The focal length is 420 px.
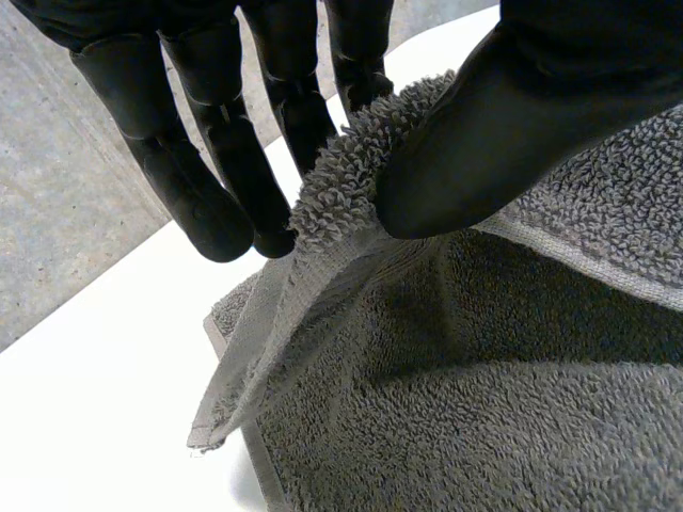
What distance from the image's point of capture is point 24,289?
50.2 cm

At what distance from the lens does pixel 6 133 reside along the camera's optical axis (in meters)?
0.475

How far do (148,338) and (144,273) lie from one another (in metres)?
0.152

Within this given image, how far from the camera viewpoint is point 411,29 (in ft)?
2.901

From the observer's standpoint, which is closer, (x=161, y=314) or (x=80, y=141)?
(x=161, y=314)

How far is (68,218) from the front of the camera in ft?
1.721

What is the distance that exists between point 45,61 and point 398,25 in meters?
0.643

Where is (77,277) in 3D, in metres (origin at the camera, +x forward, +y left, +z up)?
(0.537, 0.343, -0.024)

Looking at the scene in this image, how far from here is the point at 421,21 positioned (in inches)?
35.47

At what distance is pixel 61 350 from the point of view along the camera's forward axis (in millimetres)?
404

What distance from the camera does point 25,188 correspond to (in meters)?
0.492

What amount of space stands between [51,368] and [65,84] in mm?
345

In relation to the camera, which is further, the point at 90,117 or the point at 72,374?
the point at 90,117

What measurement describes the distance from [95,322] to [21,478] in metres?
0.180

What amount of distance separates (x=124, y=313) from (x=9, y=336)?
0.212 metres

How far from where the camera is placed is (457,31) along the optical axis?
0.700 metres

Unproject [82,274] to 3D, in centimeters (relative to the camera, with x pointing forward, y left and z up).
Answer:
(54.0, 33.7, -2.0)

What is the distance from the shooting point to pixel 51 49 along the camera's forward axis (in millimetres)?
493

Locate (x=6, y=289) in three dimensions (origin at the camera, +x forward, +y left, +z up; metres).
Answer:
(0.492, 0.397, -0.036)

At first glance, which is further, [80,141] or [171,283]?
[80,141]

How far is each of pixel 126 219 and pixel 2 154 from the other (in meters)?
0.148
